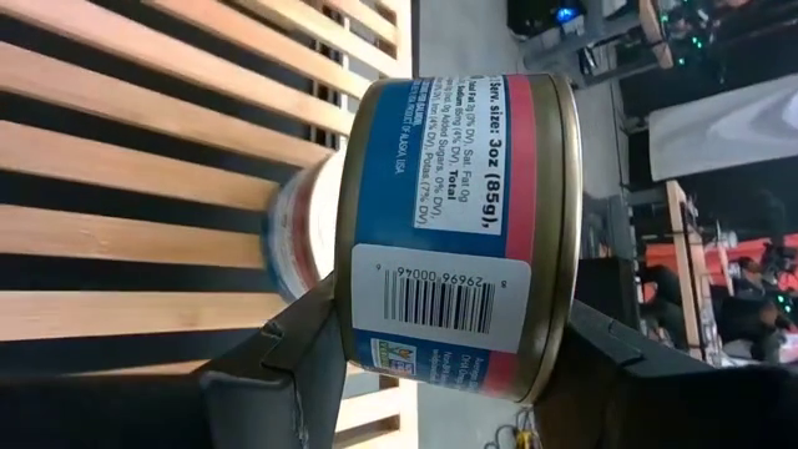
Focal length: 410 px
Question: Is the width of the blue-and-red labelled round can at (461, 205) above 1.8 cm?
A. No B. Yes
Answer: B. Yes

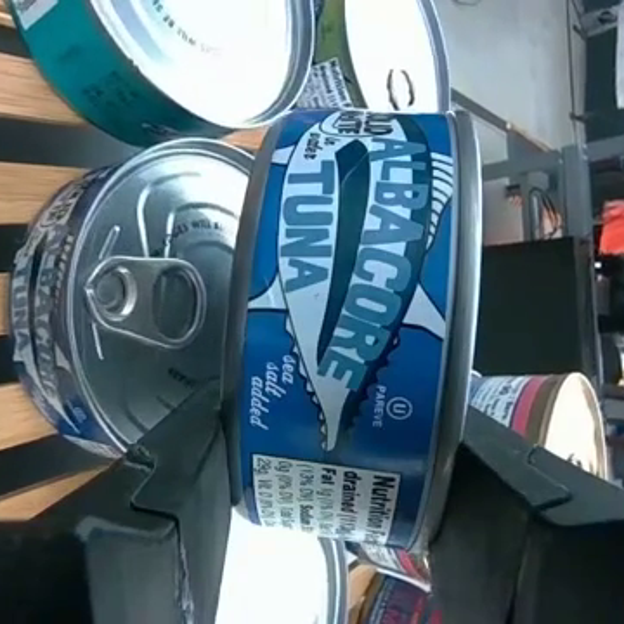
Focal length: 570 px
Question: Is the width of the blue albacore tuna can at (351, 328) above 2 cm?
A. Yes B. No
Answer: A. Yes

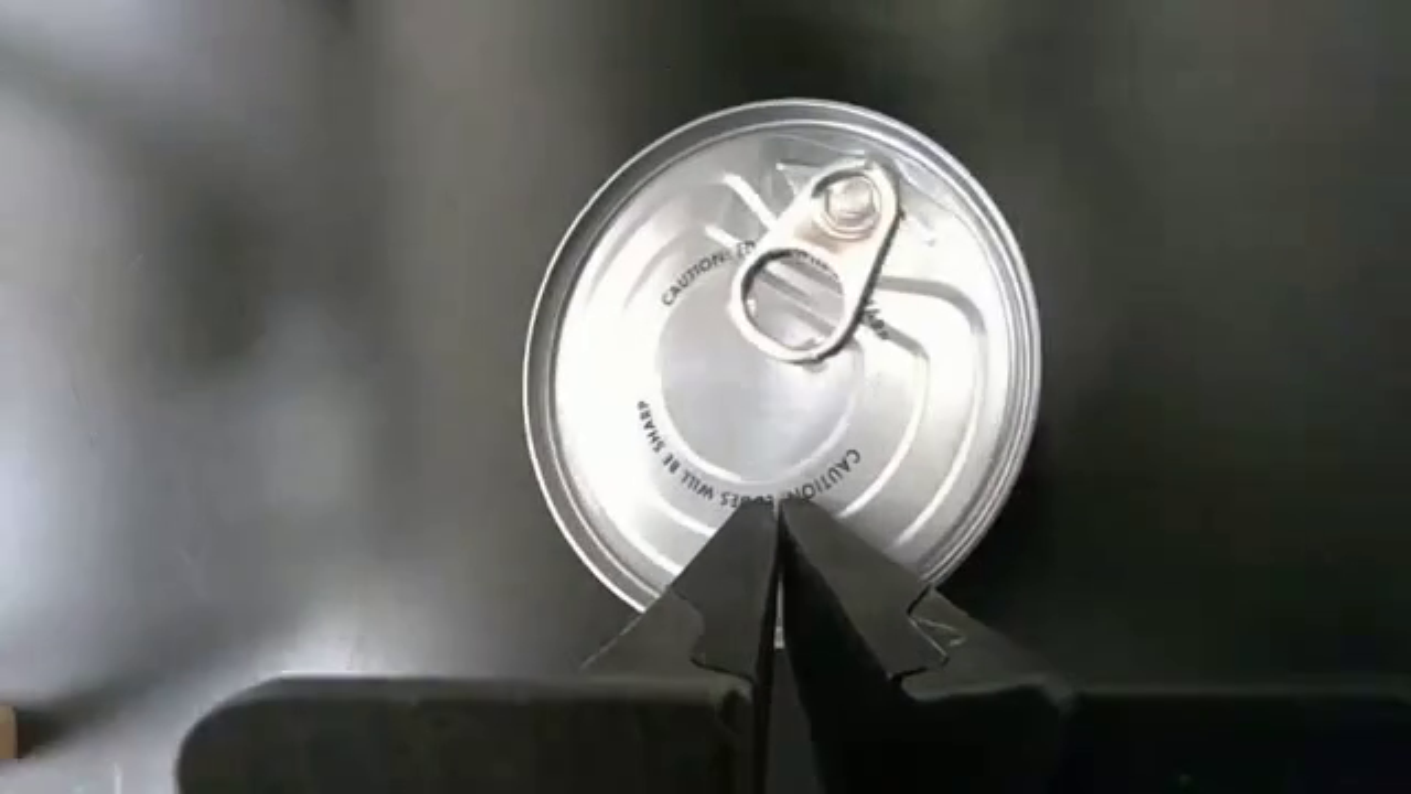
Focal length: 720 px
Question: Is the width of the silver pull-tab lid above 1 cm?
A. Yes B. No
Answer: A. Yes

